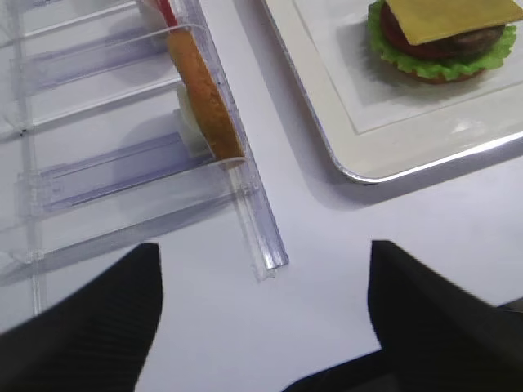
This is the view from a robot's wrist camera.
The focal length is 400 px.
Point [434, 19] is 0.051 meters above the table.
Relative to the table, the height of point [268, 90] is 0.000 meters.
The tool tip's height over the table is 0.165 meters.
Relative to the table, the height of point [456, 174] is 0.000 meters.
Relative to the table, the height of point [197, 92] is 0.093 meters.
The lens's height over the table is 0.286 meters.
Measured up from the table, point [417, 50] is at 0.035 meters.
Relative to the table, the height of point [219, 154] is 0.057 meters.
